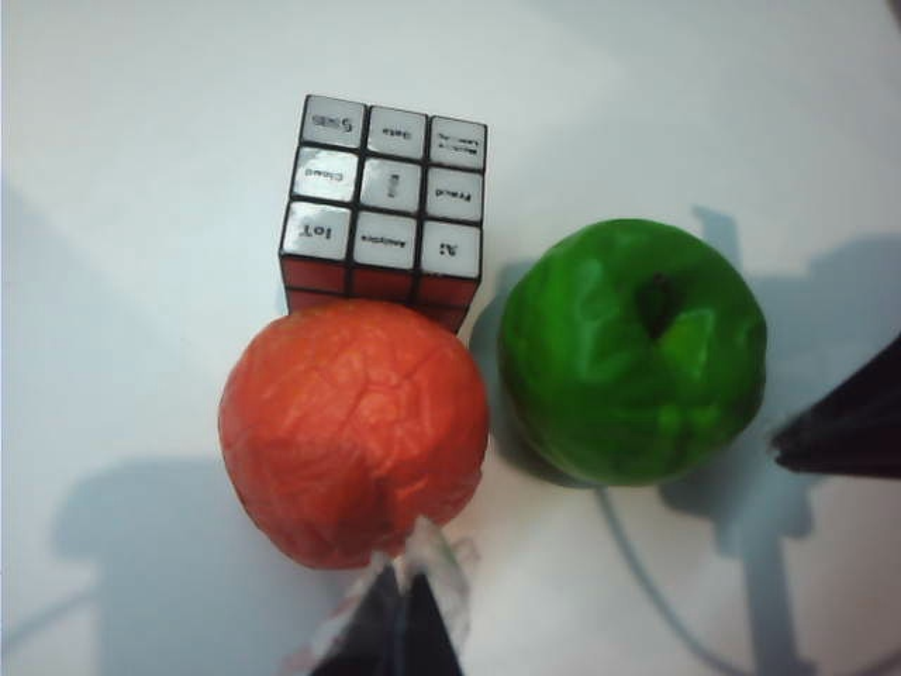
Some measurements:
You point straight at the cube seen at (x=386, y=196) after moving 14 millimeters to the left and 26 millimeters up.
To line the gripper up with the orange fruit, it needs to move 16 millimeters to the left.
Looking through the camera, the orange fruit is about 147 millimeters away.
The forward distance from the fingertips along the approach axis to the cube seen at (x=386, y=196) is 117 millimeters.
